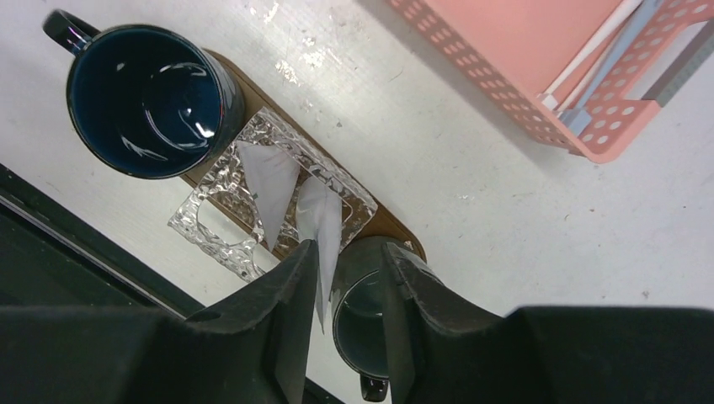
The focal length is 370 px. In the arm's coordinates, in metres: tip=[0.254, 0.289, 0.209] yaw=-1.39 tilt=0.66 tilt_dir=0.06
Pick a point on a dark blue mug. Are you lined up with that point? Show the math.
Dark blue mug: at (157, 104)
Where the gripper would land if lowered vertically: (334, 198)
Error right in the image ~ -0.136 m
Error up in the image ~ 0.061 m
Image right, in the arm's axes = (cos(yaw), sin(yaw)) = (cos(-1.39), sin(-1.39)) = (0.180, -0.984)
Image up, in the arm's axes = (-sin(yaw), cos(yaw)) = (0.984, 0.180)
Move = error right * image right + error up * image up = -0.136 * (0.180, -0.984) + 0.061 * (0.984, 0.180) = (0.036, 0.145) m
Goal = tip + move = (0.254, 0.289) + (0.036, 0.145) = (0.290, 0.434) m
Length of the move = sqrt(0.036**2 + 0.145**2) = 0.149 m
Lined up (within 0.02 m)? 0.149 >= 0.02, so no
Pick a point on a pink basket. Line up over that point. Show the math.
Pink basket: at (512, 41)
Where the gripper would land if lowered vertically: (334, 198)
Error right in the image ~ 0.169 m
Error up in the image ~ 0.123 m
Image right, in the arm's axes = (cos(yaw), sin(yaw)) = (cos(-1.39), sin(-1.39)) = (0.180, -0.984)
Image up, in the arm's axes = (-sin(yaw), cos(yaw)) = (0.984, 0.180)
Move = error right * image right + error up * image up = 0.169 * (0.180, -0.984) + 0.123 * (0.984, 0.180) = (0.151, -0.144) m
Goal = tip + move = (0.254, 0.289) + (0.151, -0.144) = (0.405, 0.145) m
Length of the move = sqrt(0.151**2 + (-0.144)**2) = 0.209 m
Lined up before moving (within 0.02 m)? 0.209 >= 0.02, so no
